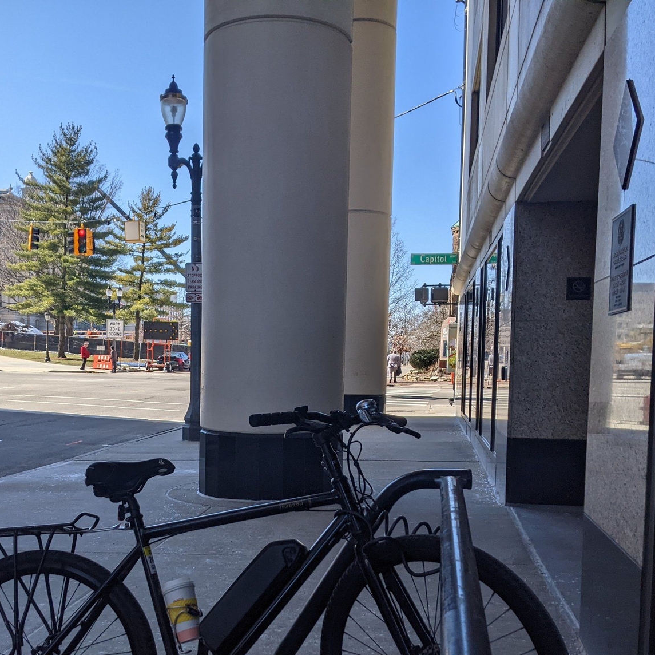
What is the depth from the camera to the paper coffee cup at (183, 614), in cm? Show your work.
Opposite edges: (176, 579), (190, 641)
Real size parallel to the image plane: about 22.2 cm
Size in the image = sqrt((190 - 176)^2 + (641 - 579)^2) = 64 px
Focal length: about 780 px
Depth = focal length * real size / size in the image = 780 * 22.2 / 64 = 270.6 cm
